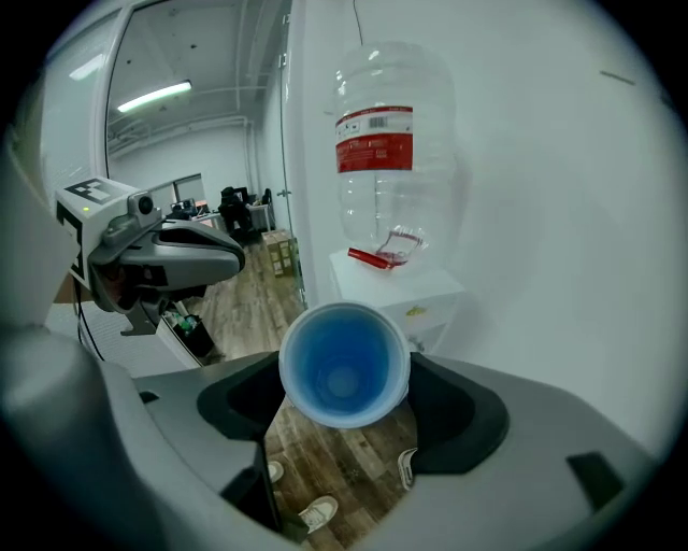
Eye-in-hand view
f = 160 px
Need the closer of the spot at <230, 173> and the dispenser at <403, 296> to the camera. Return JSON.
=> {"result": "dispenser at <403, 296>"}
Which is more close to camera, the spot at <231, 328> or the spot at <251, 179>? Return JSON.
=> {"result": "spot at <231, 328>"}
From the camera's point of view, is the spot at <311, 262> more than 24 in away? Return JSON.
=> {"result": true}
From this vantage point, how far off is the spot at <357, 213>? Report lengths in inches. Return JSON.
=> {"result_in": 12.4}
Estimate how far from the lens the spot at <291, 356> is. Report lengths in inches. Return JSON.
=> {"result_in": 3.1}
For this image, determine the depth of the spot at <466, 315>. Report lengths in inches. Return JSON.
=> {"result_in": 16.9}
